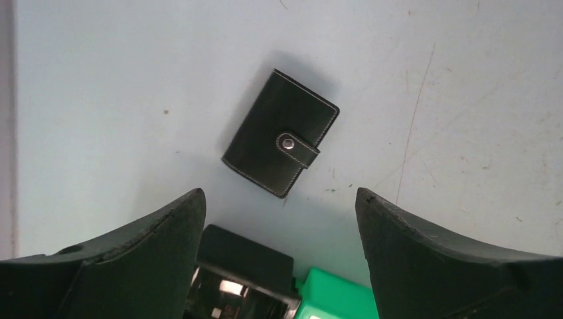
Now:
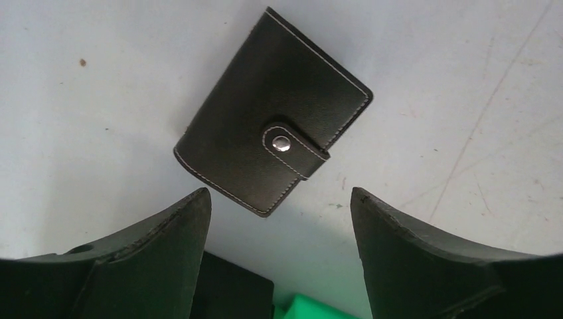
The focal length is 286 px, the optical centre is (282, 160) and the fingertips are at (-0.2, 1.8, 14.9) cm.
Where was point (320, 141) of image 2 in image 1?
[312, 141]
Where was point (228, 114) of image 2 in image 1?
[255, 130]
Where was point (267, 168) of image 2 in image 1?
[281, 161]
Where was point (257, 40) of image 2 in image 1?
[270, 86]
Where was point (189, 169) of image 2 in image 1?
[232, 168]
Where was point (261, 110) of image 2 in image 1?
[274, 125]
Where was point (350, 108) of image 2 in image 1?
[327, 119]
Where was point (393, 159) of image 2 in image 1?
[363, 153]
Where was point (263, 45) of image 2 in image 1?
[273, 88]
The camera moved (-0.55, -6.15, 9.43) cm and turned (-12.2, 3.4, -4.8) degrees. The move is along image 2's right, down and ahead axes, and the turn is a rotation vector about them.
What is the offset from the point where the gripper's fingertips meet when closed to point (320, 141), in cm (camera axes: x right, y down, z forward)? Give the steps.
Match in image 1: (312, 141)
Lens distortion: small
Corrected for the turn = (312, 141) rotated by (12.2, -3.4, 4.8) degrees = (300, 80)
Disparity in y = 80 − 141 = -61 px
Pixels from centre = 80 − 160 = -80 px
Depth = (focal length × move down − pixels from centre × move ahead) ÷ disparity = (286 × (-6.15) − (-80) × 9.43) ÷ (-61) = (-1758.9 − (-754.4)) ÷ (-61) = -1004.5 ÷ (-61) = 16.5 cm
Right of the camera = (x − centre x) × depth ÷ focal length = (320 − 282) × 16.5 ÷ 286 = 2.2 cm
Down from the camera = (y − centre y) × depth ÷ focal length = (141 − 160) × 16.5 ÷ 286 = -1.1 cm
From the fingertips = (right, down, depth) − fingertips = (2.2, -1.1, 16.5) − (-0.2, 1.8, 14.9) = (2.4, -2.9, 1.6) cm
If I closed now, would that point be between the fingertips? no
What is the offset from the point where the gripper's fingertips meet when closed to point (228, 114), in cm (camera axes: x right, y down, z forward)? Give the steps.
Match in image 1: (255, 130)
Lens distortion: small
Corrected for the turn = (255, 130) rotated by (12.2, -3.4, 4.8) degrees = (241, 63)
Disparity in y = 63 − 114 = -51 px
Pixels from centre = 63 − 160 = -97 px
Depth = (focal length × move down − pixels from centre × move ahead) ÷ disparity = (286 × (-6.15) − (-97) × 9.43) ÷ (-51) = (-1758.9 − (-914.71)) ÷ (-51) = -844.19 ÷ (-51) = 16.6 cm
Right of the camera = (x − centre x) × depth ÷ focal length = (228 − 282) × 16.6 ÷ 286 = -3.1 cm
Down from the camera = (y − centre y) × depth ÷ focal length = (114 − 160) × 16.6 ÷ 286 = -2.7 cm
From the fingertips = (right, down, depth) − fingertips = (-3.1, -2.7, 16.6) − (-0.2, 1.8, 14.9) = (-2.9, -4.5, 1.7) cm
If I closed now, would that point be between the fingertips? no
